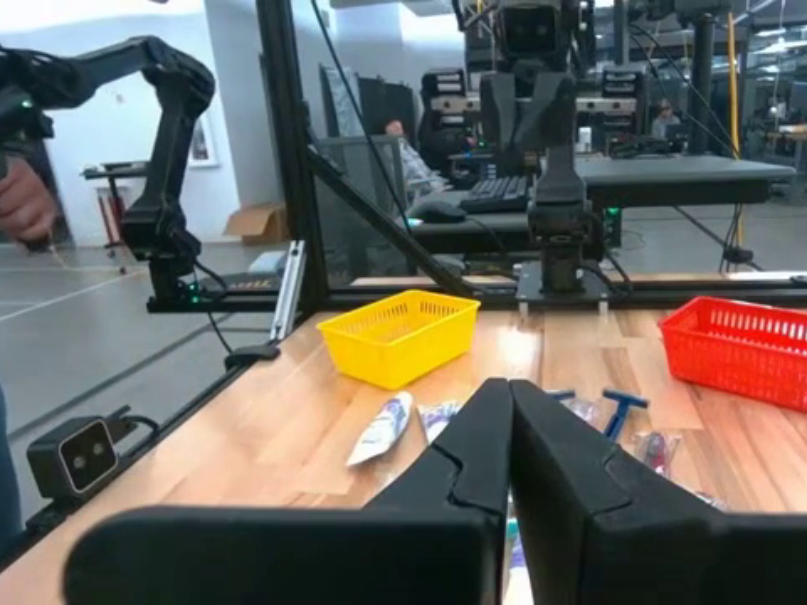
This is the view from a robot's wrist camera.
the small white toothpaste tube at (385, 429) in-plane end effector correction	77 mm to the left, 193 mm down
approach-axis distance from the jaw tips to the small white toothpaste tube at (385, 429)	283 mm
